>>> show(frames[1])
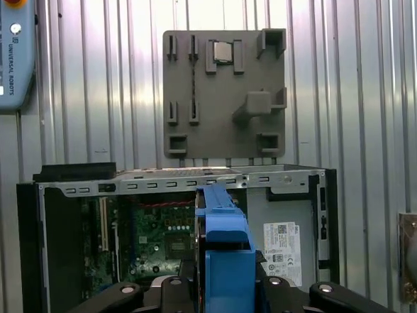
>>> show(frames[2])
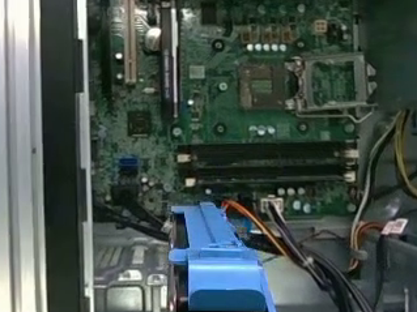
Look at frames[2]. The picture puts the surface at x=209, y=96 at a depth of 46.4 centimeters.
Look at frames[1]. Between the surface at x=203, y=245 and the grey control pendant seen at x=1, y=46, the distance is 50.3 centimeters.
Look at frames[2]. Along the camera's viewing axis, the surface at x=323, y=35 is 47.3 centimeters out.
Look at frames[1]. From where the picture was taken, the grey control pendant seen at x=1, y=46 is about 43.8 centimeters away.
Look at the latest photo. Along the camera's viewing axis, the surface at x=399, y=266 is 40.5 centimeters out.
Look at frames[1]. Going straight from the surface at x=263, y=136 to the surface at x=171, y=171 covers 15.7 centimeters.
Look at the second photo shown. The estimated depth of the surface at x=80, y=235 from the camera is 30.0 centimeters.
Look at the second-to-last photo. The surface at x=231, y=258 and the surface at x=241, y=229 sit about 1.3 centimeters from each other.
